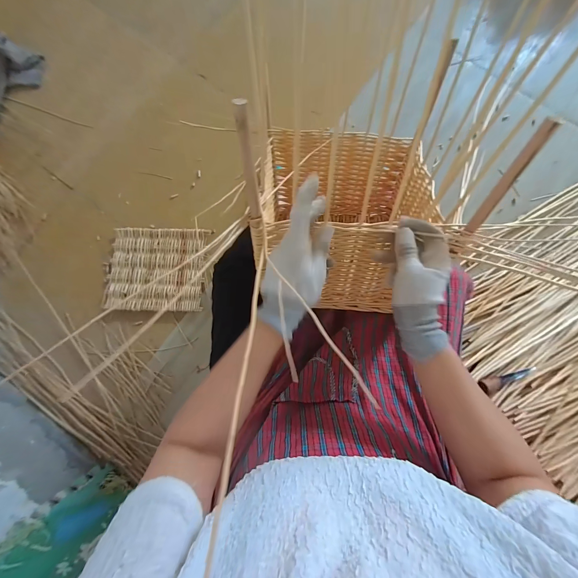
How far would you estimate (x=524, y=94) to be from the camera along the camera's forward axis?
33.86 inches

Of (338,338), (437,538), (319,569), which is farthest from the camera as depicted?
(338,338)

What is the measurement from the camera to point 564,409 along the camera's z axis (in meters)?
0.719

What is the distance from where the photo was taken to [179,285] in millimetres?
881

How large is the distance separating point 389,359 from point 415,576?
348 millimetres

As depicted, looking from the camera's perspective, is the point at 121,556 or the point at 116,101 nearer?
the point at 121,556

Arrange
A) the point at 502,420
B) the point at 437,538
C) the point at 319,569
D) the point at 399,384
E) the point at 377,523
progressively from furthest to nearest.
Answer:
the point at 399,384, the point at 502,420, the point at 377,523, the point at 437,538, the point at 319,569

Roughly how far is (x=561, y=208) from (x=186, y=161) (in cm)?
126.3

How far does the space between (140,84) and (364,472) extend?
1.255m

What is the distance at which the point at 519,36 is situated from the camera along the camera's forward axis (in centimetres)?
110.0

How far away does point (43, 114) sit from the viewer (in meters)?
0.930

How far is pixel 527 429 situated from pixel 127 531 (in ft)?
3.066

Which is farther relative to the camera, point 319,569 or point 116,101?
point 116,101

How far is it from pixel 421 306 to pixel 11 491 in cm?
93.1

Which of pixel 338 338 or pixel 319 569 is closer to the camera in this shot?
pixel 319 569

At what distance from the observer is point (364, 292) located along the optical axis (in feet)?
1.663

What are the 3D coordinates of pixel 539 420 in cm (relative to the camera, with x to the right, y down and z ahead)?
(66.9, 35.0, 72.0)

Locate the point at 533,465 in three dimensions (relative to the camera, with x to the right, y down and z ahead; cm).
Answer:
(28.2, 20.4, 31.1)

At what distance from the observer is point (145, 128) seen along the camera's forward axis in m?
0.918

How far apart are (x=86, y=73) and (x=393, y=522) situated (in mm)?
1417

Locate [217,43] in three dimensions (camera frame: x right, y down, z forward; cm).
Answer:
(-25.1, -86.1, 94.4)

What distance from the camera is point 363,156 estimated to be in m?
0.579

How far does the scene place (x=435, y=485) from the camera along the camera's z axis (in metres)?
0.250
